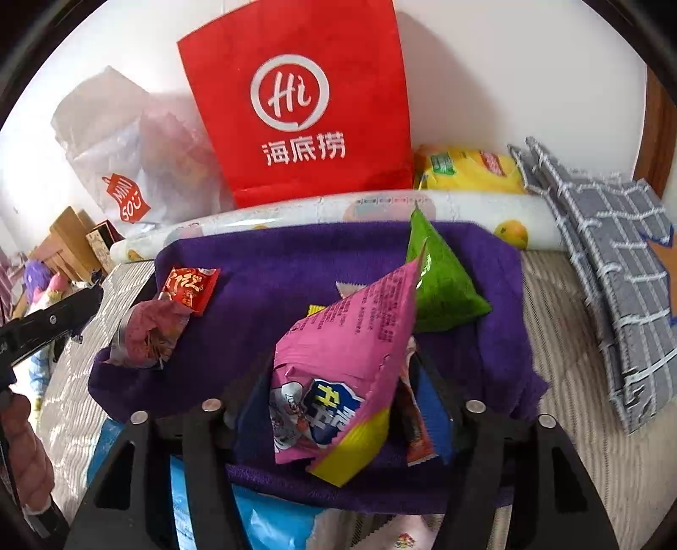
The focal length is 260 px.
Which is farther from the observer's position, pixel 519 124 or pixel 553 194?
pixel 519 124

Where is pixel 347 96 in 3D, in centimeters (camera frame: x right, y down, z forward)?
(0.4, -17.5, 19.1)

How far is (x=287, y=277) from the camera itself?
23.3 centimetres

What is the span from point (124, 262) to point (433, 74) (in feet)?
1.799

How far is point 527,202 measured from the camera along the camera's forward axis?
206 mm

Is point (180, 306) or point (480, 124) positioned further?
point (480, 124)

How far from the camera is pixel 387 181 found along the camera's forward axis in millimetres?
253

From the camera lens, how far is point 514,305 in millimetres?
145

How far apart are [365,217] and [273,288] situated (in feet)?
0.338

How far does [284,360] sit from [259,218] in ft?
0.634

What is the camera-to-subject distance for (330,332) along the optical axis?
0.321ft

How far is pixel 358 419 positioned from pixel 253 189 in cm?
29.3

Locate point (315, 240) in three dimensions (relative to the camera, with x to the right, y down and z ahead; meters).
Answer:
(-0.025, -0.044, 0.235)

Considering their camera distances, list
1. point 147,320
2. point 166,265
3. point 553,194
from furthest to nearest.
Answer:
point 166,265 > point 553,194 > point 147,320

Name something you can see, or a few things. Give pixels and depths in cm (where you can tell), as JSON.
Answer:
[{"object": "green triangular bag", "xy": [440, 288], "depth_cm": 15.5}, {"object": "pink snack bag", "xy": [343, 360], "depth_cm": 9.1}, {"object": "yellow chip bag", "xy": [470, 169], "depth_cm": 25.1}, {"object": "folded grey checked cloth", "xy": [614, 262]}, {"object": "patterned roll", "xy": [339, 212], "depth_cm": 23.1}, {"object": "crumpled dull-pink wrapper", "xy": [148, 334], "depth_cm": 15.9}]

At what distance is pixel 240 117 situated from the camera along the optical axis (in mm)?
220

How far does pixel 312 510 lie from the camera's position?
81mm

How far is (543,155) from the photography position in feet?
0.581
